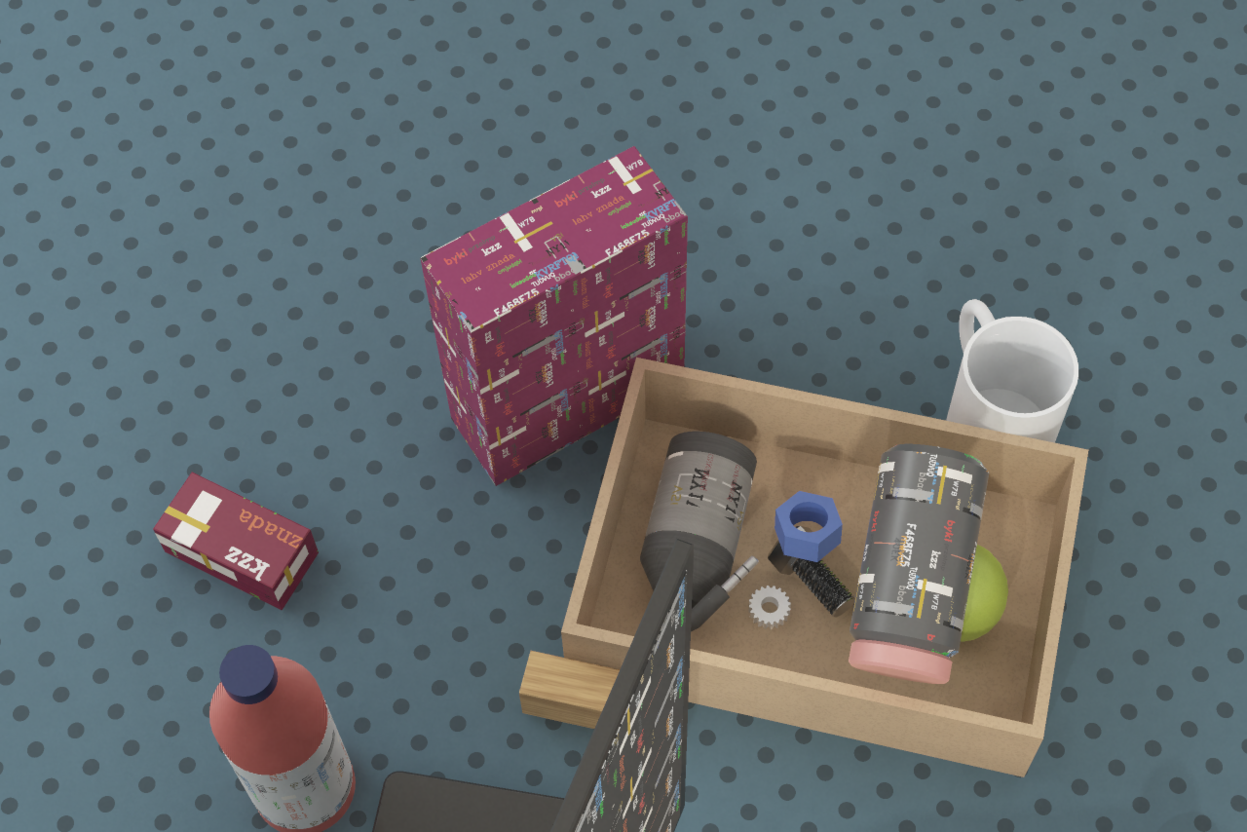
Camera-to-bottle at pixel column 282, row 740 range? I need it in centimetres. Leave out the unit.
118
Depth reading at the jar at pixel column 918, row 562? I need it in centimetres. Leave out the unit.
125
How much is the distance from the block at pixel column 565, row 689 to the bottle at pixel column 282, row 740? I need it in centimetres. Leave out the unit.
21
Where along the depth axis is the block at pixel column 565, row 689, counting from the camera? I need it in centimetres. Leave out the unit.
131
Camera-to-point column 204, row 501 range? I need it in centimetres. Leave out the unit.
138
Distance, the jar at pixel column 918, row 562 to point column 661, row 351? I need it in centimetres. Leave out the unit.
25
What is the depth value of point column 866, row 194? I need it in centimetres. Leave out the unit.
153
